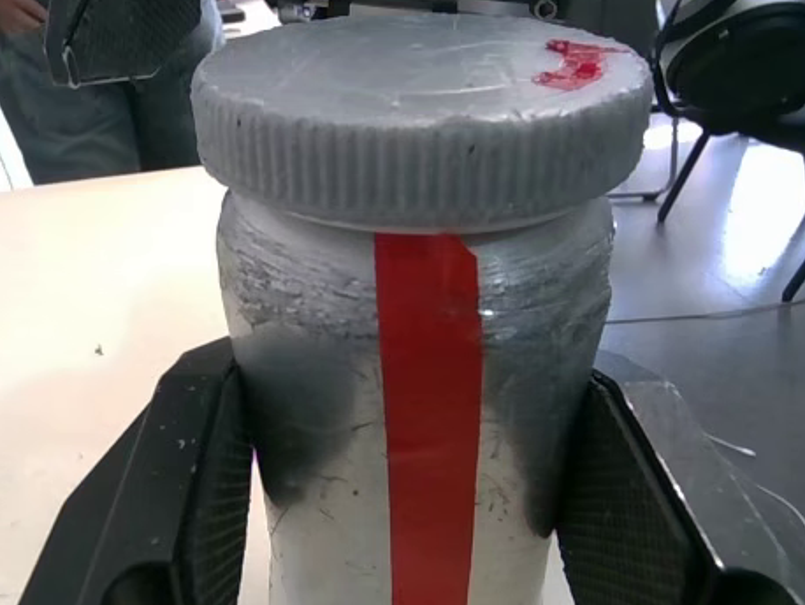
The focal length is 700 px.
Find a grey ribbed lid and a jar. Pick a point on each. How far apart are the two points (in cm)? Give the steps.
Grey ribbed lid: at (392, 122), depth ≈ 5.7 cm
Jar: at (420, 166), depth ≈ 5.8 cm
Gap across the image ≈ 0.4 cm
Depth gap = 5.8 - 5.7 = 0.1 cm
Distance = √(gap across the image² + depth gap²) = √(0.4² + 0.1²) = 0.4 cm
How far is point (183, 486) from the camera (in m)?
0.06
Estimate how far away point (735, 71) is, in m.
0.30
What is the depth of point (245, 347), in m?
0.08
